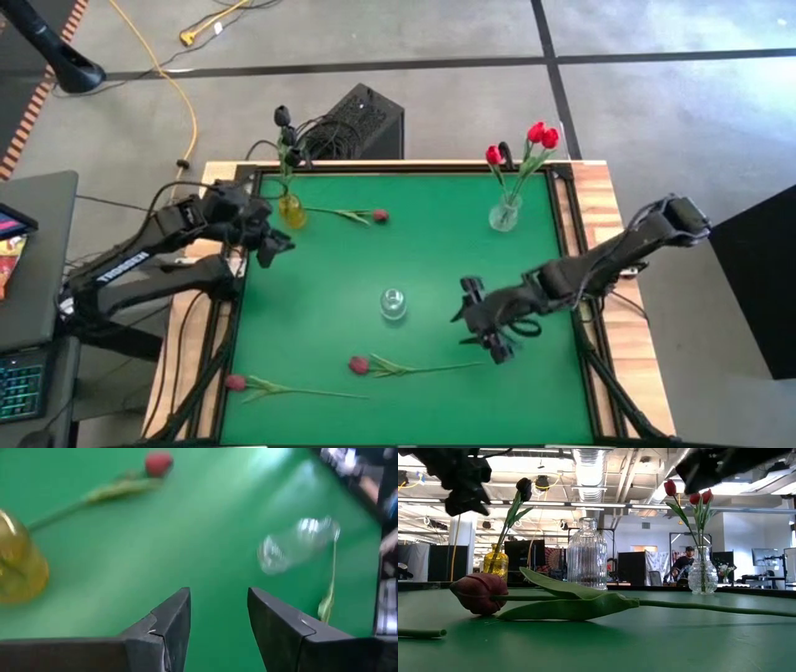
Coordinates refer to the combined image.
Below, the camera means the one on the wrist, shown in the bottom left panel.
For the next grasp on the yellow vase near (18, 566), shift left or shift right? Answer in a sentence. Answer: Aligning the TCP with the yellow vase near (18, 566) requires a shift to the left.
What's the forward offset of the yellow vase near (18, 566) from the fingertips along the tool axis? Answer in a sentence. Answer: For the fingertips to be even with the yellow vase near (18, 566), the arm must advance 6.6 centimetres.
